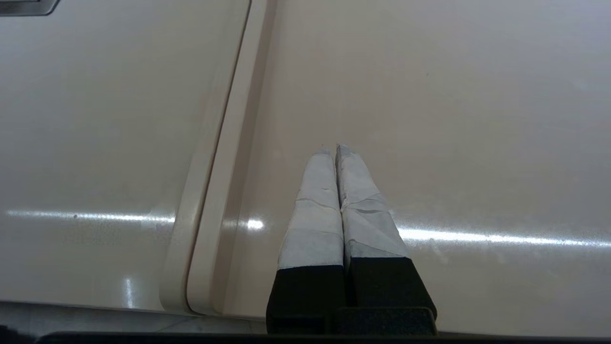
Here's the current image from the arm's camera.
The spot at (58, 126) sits 27.2 cm from the camera.
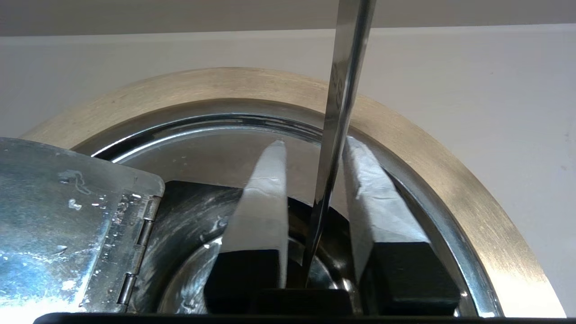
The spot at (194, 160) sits 17.1 cm from the camera.
